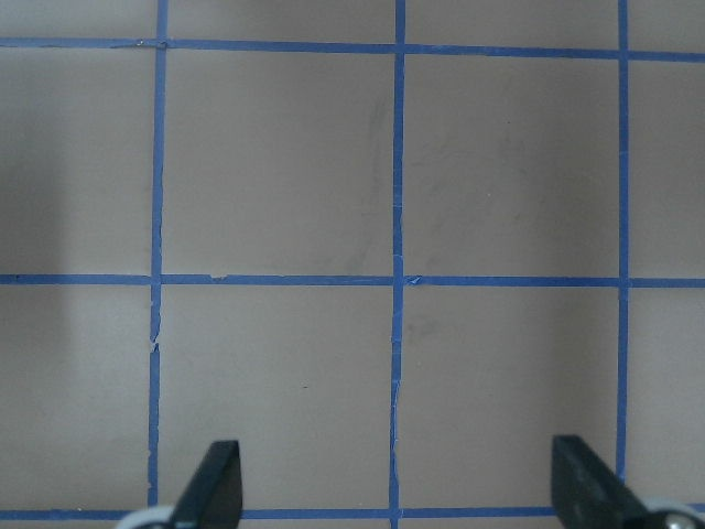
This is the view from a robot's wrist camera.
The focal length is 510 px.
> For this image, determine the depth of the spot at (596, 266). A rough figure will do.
53 centimetres.
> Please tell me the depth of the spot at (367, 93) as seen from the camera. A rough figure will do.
52 centimetres.
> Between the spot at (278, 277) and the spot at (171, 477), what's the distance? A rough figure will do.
23 centimetres.
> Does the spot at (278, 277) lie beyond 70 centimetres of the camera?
No.
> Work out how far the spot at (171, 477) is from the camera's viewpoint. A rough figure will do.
51 centimetres.
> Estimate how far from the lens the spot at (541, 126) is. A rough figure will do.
53 centimetres.
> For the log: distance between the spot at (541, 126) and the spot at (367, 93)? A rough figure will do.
18 centimetres.
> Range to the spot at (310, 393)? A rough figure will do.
52 centimetres.
